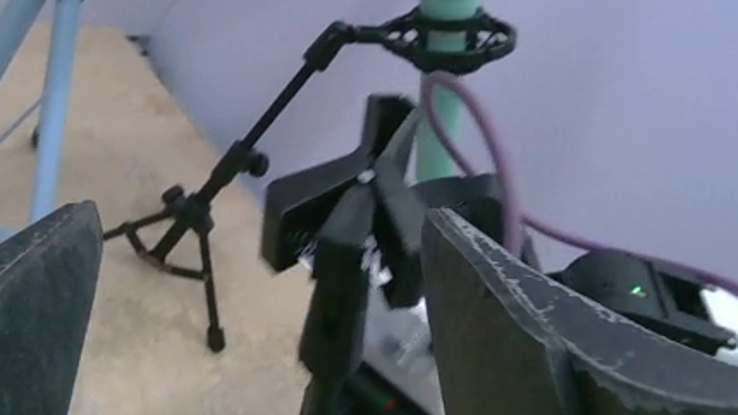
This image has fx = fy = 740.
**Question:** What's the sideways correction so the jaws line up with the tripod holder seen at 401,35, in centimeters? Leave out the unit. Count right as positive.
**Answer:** +8.3

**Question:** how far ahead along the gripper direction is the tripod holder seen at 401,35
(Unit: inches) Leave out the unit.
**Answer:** 12.3

